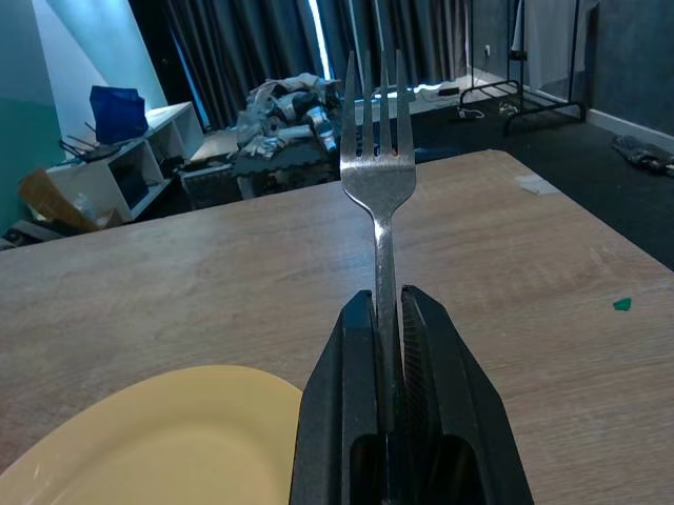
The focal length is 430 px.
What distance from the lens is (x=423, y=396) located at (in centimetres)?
7.3

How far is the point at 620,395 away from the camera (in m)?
0.208

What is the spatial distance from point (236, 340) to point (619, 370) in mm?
240

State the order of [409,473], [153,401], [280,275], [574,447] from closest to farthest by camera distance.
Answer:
1. [409,473]
2. [574,447]
3. [153,401]
4. [280,275]

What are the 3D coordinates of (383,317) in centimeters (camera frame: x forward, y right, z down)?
(9.6, 1.1, 1.6)

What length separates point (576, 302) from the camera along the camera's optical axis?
26.7 centimetres

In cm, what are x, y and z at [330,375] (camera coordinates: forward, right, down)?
(7.9, -0.1, 2.4)

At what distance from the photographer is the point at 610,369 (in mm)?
221

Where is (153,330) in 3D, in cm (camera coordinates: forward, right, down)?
(35.0, -14.9, 6.9)

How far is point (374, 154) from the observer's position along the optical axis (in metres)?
0.141

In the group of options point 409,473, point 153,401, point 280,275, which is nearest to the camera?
point 409,473

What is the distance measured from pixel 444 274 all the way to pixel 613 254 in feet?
0.383

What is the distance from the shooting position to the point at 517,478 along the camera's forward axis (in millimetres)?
63

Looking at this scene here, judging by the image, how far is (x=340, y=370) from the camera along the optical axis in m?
0.079

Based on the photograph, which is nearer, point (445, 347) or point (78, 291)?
point (445, 347)

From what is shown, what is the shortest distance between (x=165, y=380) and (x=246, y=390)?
0.202ft

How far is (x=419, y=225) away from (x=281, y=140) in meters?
1.491

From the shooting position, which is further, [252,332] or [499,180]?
[499,180]

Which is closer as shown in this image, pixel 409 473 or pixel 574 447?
pixel 409 473

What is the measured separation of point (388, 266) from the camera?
10.9cm

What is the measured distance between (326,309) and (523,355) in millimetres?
146

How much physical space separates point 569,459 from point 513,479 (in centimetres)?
15.6

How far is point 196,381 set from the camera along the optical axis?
0.876ft
